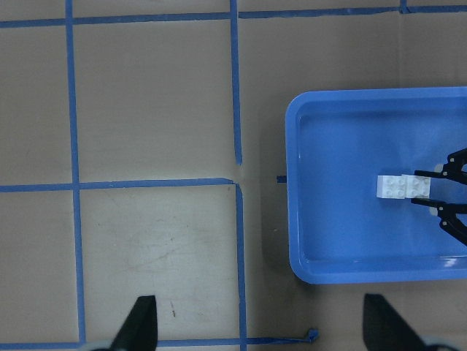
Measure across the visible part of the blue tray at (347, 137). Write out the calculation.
Actual size ≈ 26.4 cm
Opposite edges: (375, 90), (381, 281)
Size in the image = sqrt((381 - 375)^2 + (281 - 90)^2) = 191 px
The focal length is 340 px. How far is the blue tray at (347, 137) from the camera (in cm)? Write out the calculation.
Distance = focal length * actual size / size in the image = 340 * 26.4 / 191 = 47.0 cm
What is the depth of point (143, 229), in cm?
50.2
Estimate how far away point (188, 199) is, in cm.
50.0
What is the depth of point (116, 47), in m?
0.496
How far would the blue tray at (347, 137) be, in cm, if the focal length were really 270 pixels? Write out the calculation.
Distance = focal length * actual size / size in the image = 270 * 26.4 / 191 = 37.3 cm
